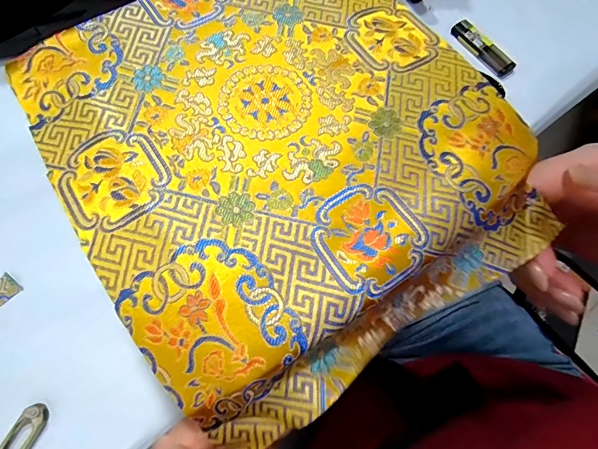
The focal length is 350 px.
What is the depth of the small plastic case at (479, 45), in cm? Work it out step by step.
Edge pixels: (455, 23), (510, 73)
Physical size ~ 8.5 cm
Size in pixels = sqrt((510 - 455)**2 + (73 - 23)**2) = 74 px
Distance from the camera = focal length * physical size / size in pixels = 350 * 8.5 / 74 = 40.2 cm
